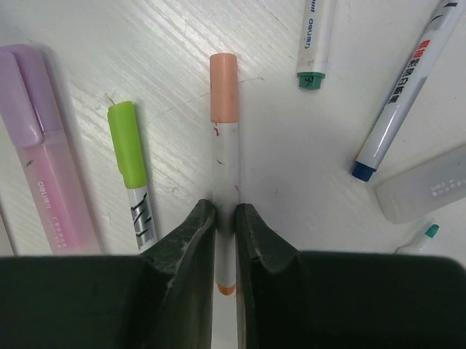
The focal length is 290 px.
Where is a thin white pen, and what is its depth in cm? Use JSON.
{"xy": [226, 163], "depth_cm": 13.4}
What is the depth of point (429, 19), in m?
0.129
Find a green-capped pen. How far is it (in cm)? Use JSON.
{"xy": [132, 160], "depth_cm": 13.8}
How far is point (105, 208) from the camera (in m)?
0.154
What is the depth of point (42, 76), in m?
0.130
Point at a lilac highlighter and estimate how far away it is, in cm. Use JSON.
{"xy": [40, 148], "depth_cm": 13.1}
